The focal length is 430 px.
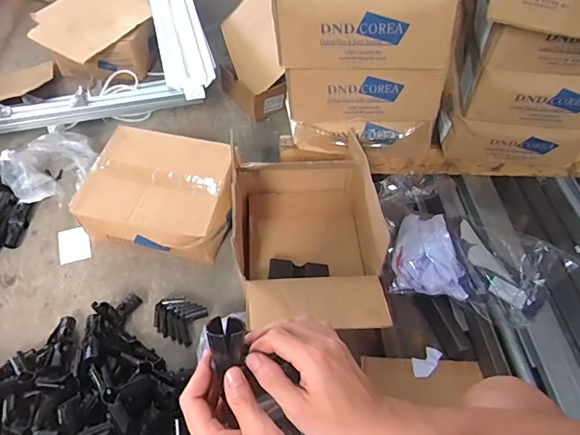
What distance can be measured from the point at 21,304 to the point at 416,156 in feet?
3.166

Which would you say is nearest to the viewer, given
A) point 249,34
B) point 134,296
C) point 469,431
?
point 469,431

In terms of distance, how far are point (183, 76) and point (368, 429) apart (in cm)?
99.5

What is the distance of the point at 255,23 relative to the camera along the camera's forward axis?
3.961ft

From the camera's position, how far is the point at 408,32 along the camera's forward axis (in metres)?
0.726

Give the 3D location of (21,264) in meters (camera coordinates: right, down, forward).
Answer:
(-0.622, 0.109, 1.013)

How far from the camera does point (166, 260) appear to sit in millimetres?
1029

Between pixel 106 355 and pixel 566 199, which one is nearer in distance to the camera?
pixel 106 355

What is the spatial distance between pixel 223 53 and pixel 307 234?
2.485ft

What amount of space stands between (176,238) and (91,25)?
2.625 feet

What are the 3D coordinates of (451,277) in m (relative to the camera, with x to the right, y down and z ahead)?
(0.344, 0.128, 0.892)

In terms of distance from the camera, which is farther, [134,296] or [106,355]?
[134,296]

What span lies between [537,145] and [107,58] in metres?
1.226

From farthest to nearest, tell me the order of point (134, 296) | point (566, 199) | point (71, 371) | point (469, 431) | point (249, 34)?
point (249, 34) > point (566, 199) > point (134, 296) > point (71, 371) > point (469, 431)

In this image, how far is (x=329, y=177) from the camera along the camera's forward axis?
1.096 m

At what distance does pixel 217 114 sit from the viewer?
1307 millimetres

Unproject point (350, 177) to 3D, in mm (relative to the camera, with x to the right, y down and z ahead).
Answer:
(154, -102, 1071)

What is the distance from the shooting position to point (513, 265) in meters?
0.890

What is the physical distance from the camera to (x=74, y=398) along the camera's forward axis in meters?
0.783

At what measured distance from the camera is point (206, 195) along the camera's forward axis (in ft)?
3.312

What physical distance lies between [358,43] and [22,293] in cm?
88.3

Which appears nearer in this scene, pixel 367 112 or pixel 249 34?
pixel 367 112

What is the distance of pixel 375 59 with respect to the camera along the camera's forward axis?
77.9 centimetres
